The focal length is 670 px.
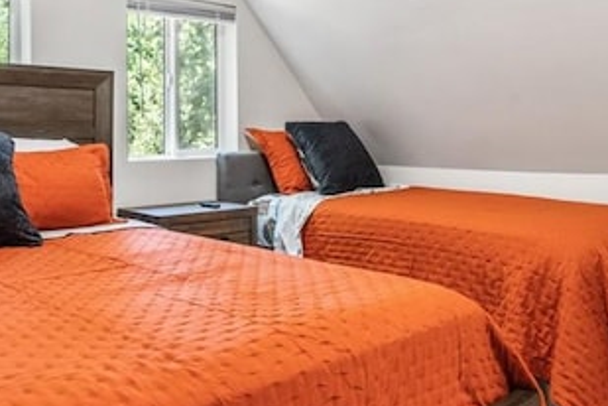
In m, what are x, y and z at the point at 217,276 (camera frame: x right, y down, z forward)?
(-0.21, 0.18, 1.65)

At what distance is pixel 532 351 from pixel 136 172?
6.87 ft

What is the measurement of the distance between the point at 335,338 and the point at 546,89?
2.56 m

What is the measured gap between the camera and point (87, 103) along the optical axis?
305 centimetres

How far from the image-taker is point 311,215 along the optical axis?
10.9ft

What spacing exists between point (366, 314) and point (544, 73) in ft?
7.83

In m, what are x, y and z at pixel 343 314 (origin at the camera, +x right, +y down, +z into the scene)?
(0.07, 0.21, 1.33)

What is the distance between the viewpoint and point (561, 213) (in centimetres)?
302

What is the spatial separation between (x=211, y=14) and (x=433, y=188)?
171cm

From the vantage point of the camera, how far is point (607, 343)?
2.45m

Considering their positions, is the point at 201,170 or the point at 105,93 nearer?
the point at 105,93

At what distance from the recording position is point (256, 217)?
3507mm

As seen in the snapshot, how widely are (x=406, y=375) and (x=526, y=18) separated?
2.30m

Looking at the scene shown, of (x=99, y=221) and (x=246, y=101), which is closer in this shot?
(x=99, y=221)

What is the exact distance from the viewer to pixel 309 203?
11.3 feet

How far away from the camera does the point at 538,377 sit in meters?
2.45

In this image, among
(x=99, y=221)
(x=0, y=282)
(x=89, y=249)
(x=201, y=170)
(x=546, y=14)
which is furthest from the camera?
(x=201, y=170)

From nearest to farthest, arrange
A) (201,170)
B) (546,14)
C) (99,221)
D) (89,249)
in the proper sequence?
(89,249) < (99,221) < (546,14) < (201,170)

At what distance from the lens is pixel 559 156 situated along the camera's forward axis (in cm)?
366

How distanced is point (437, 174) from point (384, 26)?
1105mm

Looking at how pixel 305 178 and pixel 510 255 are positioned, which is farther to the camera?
pixel 305 178

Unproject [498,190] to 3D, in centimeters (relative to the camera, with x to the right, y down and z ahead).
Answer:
(114, -9, 402)

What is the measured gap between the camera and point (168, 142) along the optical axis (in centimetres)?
375
